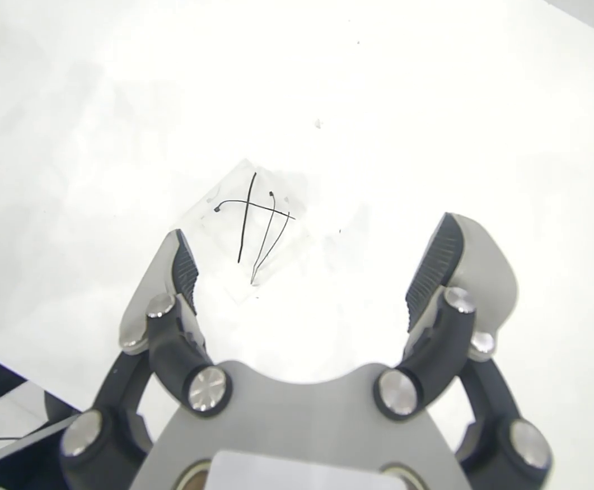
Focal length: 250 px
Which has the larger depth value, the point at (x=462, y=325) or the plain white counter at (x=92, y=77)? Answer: the plain white counter at (x=92, y=77)
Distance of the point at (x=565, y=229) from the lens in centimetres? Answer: 22.6 centimetres
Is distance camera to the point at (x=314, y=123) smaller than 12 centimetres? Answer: no
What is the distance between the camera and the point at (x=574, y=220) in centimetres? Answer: 22.3 centimetres
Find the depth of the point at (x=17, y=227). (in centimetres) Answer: 28.0 centimetres
